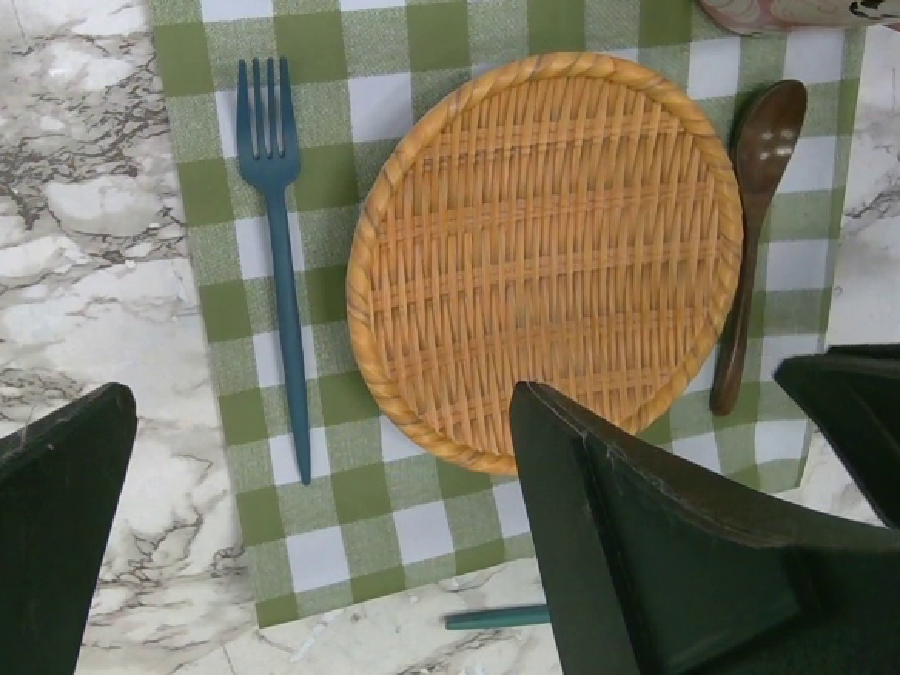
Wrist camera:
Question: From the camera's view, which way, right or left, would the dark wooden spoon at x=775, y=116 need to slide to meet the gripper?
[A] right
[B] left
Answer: [B] left

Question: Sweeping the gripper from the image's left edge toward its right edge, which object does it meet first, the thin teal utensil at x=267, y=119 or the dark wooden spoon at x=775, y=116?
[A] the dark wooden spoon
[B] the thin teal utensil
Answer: [B] the thin teal utensil

